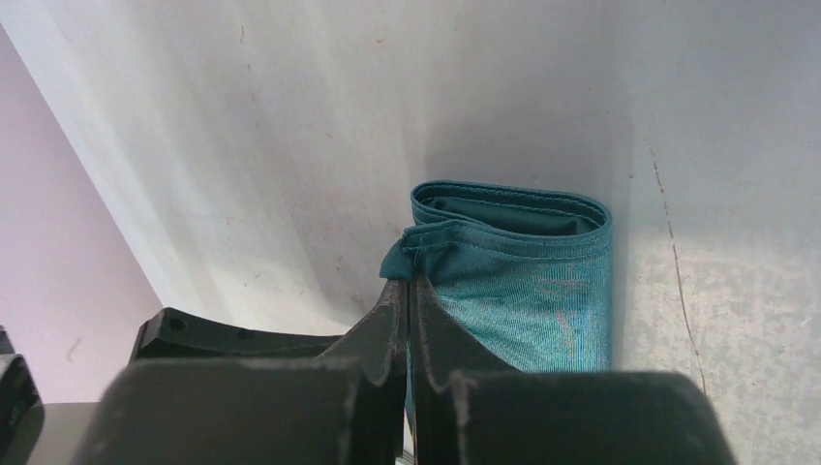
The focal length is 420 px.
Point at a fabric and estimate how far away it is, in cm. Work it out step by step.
Location: (508, 246)
Endpoints: (382, 264), (610, 289)
Size in the image = sqrt((610 - 382)^2 + (289 - 264)^2) = 229 px
Actual size ≈ 7.6 cm
Depth = focal length * actual size / size in the image = 420 * 7.6 / 229 = 13.9 cm
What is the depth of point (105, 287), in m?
0.630
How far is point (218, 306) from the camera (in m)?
0.433
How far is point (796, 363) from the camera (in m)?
0.111
